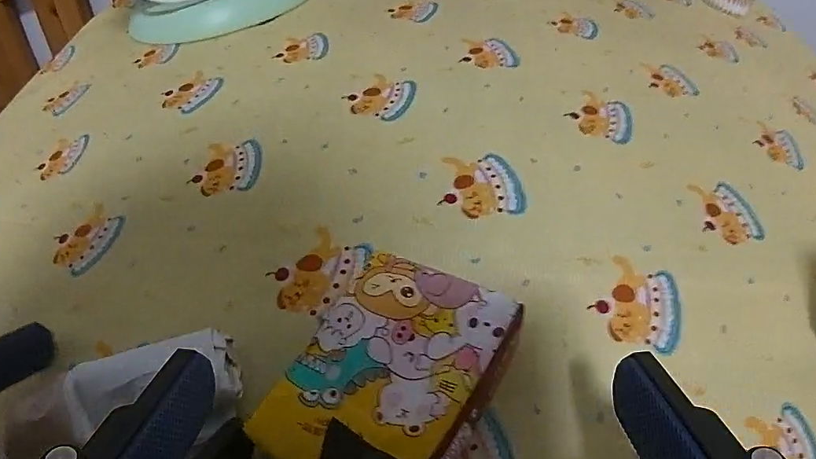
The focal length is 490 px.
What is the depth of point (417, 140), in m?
0.226
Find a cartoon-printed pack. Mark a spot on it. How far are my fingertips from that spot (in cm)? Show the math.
Where the fingertips would meet: pixel (416, 351), depth ≈ 12.9 cm
Cartoon-printed pack: pixel (370, 419), depth ≈ 11.4 cm
Ahead = object depth − fingertip depth = 11.4 − 12.9 = -1.5 cm
Right of the fingertips ≈ -1.2 cm
Down from the fingertips ≈ 1.4 cm
Straight-line distance = √(ahead² + right² + down²) = √((-1.5)² + (-1.2)² + 1.4²) = 2.4 cm
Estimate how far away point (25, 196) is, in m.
0.207
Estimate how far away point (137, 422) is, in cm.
7.7
